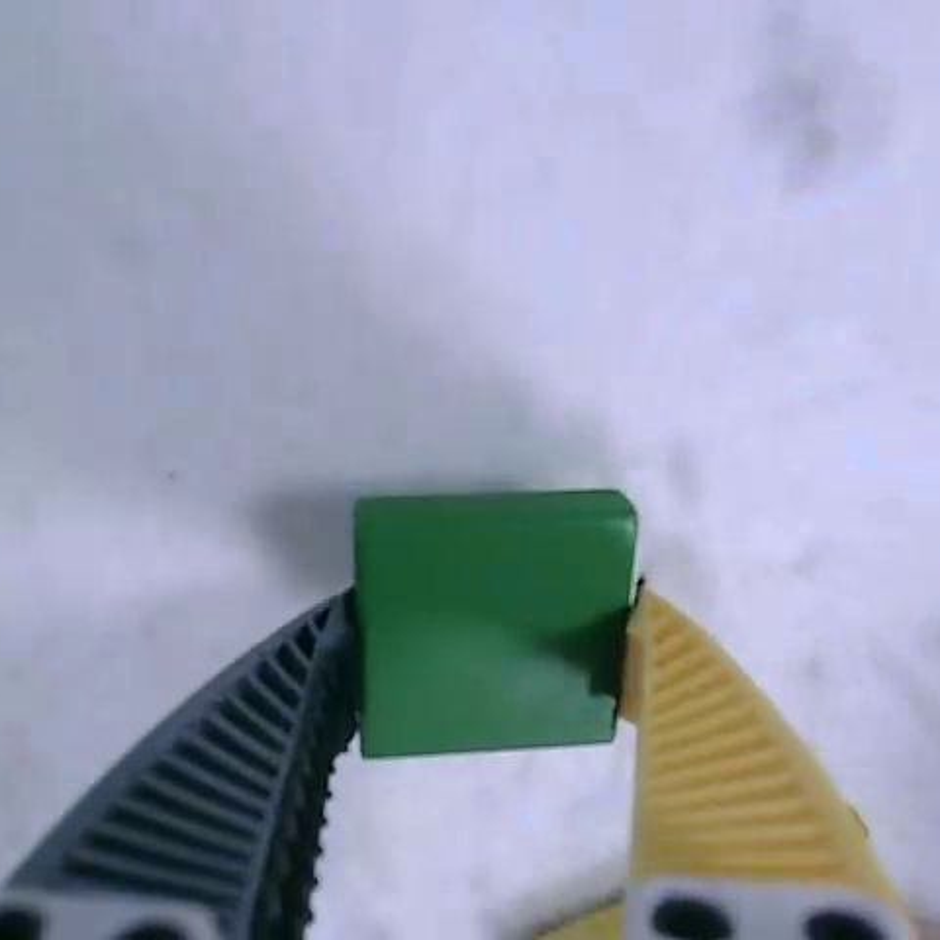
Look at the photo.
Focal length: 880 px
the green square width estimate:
3.5 cm
